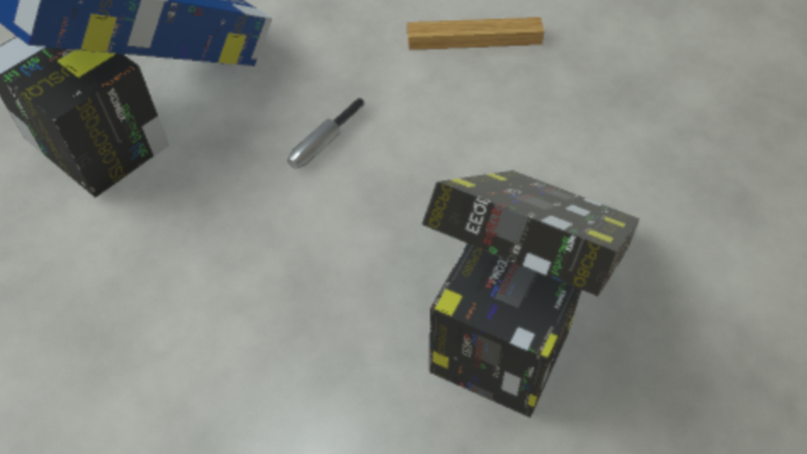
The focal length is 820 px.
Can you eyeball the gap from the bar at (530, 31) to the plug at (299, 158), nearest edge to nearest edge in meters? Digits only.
0.064

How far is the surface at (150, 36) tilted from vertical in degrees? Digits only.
0

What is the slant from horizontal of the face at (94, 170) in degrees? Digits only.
90

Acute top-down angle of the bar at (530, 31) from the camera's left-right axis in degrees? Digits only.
3

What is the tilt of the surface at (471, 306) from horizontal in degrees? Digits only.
0

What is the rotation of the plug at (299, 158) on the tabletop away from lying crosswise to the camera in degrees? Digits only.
52

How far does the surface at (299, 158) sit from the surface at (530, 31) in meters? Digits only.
0.195

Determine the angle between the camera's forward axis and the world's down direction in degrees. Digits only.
36

